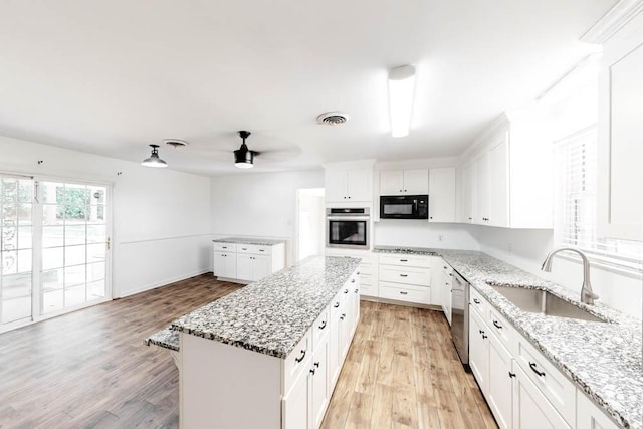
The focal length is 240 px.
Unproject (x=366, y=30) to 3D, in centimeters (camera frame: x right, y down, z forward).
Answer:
(22, -90, 116)

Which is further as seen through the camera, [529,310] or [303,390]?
[529,310]

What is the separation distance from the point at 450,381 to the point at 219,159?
13.5 ft

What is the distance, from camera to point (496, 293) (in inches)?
71.1

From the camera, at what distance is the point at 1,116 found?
2266 mm

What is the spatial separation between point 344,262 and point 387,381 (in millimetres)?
1227

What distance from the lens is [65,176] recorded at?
3.47 m

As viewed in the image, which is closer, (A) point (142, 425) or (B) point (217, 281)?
(A) point (142, 425)

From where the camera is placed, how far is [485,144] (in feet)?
8.80

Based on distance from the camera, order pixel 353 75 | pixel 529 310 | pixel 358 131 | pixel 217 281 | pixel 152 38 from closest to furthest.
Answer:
pixel 152 38 → pixel 353 75 → pixel 529 310 → pixel 358 131 → pixel 217 281

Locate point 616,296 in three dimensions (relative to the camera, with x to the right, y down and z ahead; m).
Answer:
(1.81, 0.51, 1.45)

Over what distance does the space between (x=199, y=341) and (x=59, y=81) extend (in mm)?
2022

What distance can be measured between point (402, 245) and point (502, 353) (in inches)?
111

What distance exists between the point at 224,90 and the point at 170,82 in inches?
13.8

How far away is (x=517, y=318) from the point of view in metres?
1.37

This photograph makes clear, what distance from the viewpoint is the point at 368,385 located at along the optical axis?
208 centimetres

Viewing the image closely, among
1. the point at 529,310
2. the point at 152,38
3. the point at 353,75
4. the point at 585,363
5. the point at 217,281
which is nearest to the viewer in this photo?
the point at 585,363

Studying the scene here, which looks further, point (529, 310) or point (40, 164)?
point (40, 164)

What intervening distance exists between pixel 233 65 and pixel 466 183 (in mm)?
3378

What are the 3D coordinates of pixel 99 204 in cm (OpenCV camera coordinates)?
(-370, -17, 395)

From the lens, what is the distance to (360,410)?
182 centimetres

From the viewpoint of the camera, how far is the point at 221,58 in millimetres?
1378

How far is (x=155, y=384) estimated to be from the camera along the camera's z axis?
2088 mm
